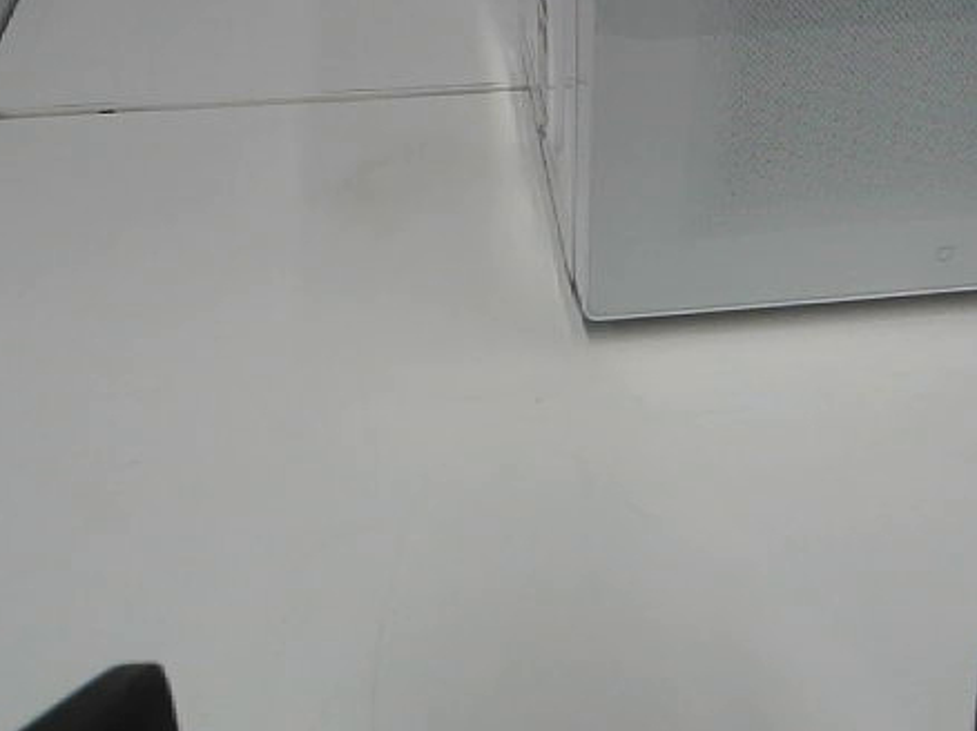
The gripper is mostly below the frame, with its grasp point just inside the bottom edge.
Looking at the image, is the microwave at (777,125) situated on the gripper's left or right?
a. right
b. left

a.

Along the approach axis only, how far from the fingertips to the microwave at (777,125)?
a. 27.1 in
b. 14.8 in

b.

